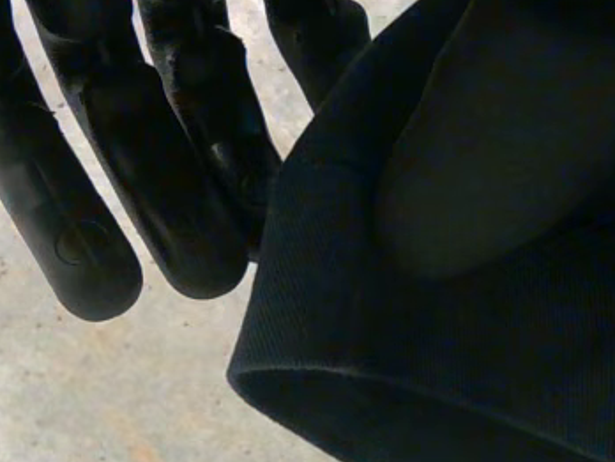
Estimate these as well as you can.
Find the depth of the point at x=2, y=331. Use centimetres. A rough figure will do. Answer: about 76 centimetres
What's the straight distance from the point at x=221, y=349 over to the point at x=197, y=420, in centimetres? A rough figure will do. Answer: about 8 centimetres
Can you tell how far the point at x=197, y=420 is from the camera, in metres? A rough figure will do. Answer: about 0.72 metres
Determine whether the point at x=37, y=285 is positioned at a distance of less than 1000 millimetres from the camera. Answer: yes
